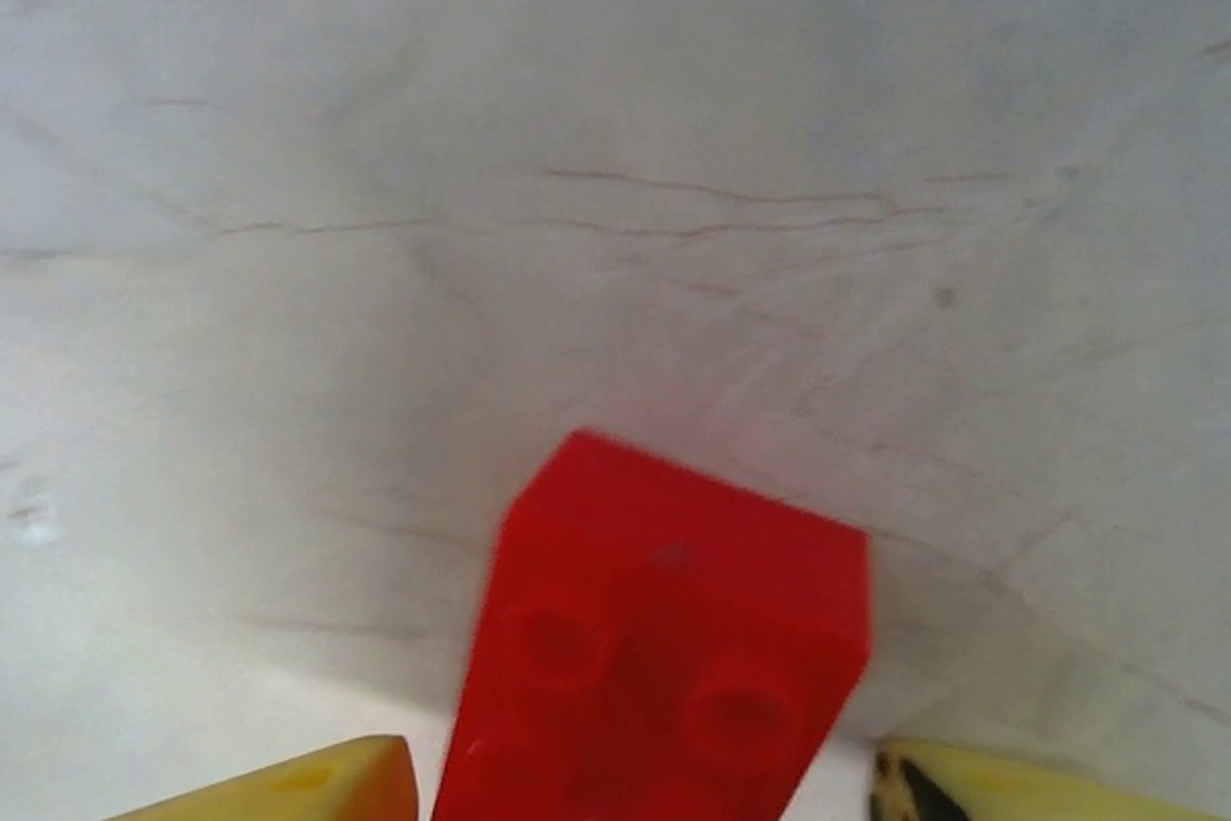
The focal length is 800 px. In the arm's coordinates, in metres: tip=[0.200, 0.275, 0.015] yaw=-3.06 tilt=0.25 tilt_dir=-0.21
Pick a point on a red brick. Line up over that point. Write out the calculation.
Red brick: at (667, 698)
Spot straight below the gripper: (649, 777)
Offset right in the image: about 0.005 m
Offset up in the image: about 0.025 m
Image right, in the arm's axes = (cos(yaw), sin(yaw)) = (cos(-3.06), sin(-3.06)) = (-0.997, -0.082)
Image up, in the arm's axes = (-sin(yaw), cos(yaw)) = (0.082, -0.997)
Move = offset right * image right + offset up * image up = 0.005 * (-0.997, -0.082) + 0.025 * (0.082, -0.997) = (-0.003, -0.025) m
New position = tip + move = (0.200, 0.275) + (-0.003, -0.025) = (0.197, 0.250) m
Length of the move = sqrt((-0.003)^2 + (-0.025)^2) = 0.025 m
Lined up before the move (within 0.02 m)? 0.025 >= 0.02, so no
